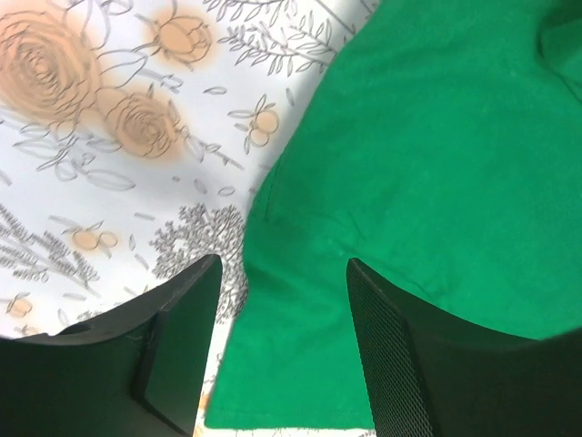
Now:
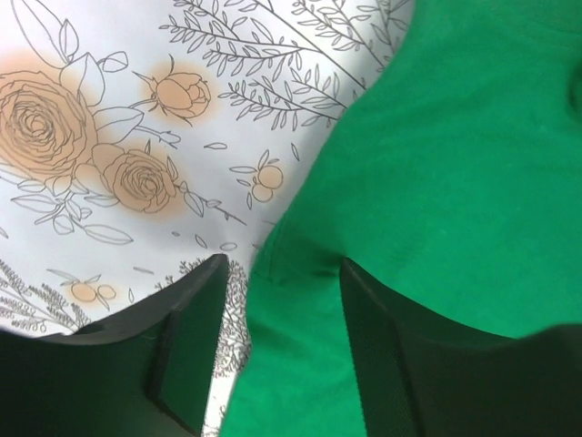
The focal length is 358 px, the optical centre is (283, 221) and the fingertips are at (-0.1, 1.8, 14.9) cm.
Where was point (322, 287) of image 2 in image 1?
[315, 228]
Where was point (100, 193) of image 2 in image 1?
[103, 138]
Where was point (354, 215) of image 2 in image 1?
[344, 158]
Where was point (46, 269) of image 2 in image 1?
[49, 217]
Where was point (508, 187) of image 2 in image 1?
[484, 131]
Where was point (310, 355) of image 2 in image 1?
[303, 298]
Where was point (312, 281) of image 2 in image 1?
[305, 224]
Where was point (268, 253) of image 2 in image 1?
[264, 197]
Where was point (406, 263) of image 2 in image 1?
[392, 205]
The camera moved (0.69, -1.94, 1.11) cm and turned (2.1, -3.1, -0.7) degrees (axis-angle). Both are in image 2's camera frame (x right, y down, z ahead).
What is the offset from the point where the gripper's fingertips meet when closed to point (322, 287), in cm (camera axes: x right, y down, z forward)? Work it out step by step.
In image 1: (315, 228)
Lens distortion: small
Without the rotation = (315, 228) rotated by (-2.1, 3.1, 0.7) degrees = (335, 242)
Shift in y = 242 − 287 = -45 px
Pixels from centre = 242 − 221 = 21 px
Depth = (focal length × move down − pixels from centre × move ahead) ÷ shift = (358 × (-1.94) − 21 × 1.11) ÷ (-45) = (-694.52 − 23.31) ÷ (-45) = -717.83 ÷ (-45) = 16.0 cm
Right of the camera = (x − centre x) × depth ÷ focal length = (322 − 283) × 16.0 ÷ 358 = 1.7 cm
Down from the camera = (y − centre y) × depth ÷ focal length = (287 − 221) × 16.0 ÷ 358 = 2.9 cm
Offset = (right, down, depth) − fingertips = (1.7, 2.9, 16.0) − (-0.1, 1.8, 14.9) = (1.8, 1.1, 1.1) cm
Would closing now pinch that exact spot? maybe
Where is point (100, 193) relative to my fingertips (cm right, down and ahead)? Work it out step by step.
In image 1: (103, 138)
Lens distortion: small
Without the rotation = (103, 138) rotated by (-2.1, 3.1, 0.7) degrees = (129, 152)
Shift in y = 152 − 193 = -41 px
Pixels from centre = 152 − 221 = -69 px
Depth = (focal length × move down − pixels from centre × move ahead) ÷ shift = (358 × (-1.94) − (-69) × 1.11) ÷ (-41) = (-694.52 − (-76.59)) ÷ (-41) = -617.93 ÷ (-41) = 15.1 cm
Right of the camera = (x − centre x) × depth ÷ focal length = (100 − 283) × 15.1 ÷ 358 = -7.7 cm
Down from the camera = (y − centre y) × depth ÷ focal length = (193 − 221) × 15.1 ÷ 358 = -1.2 cm
Offset = (right, down, depth) − fingertips = (-7.7, -1.2, 15.1) − (-0.1, 1.8, 14.9) = (-7.6, -3.0, 0.2) cm
Would closing now pinch that exact spot? no
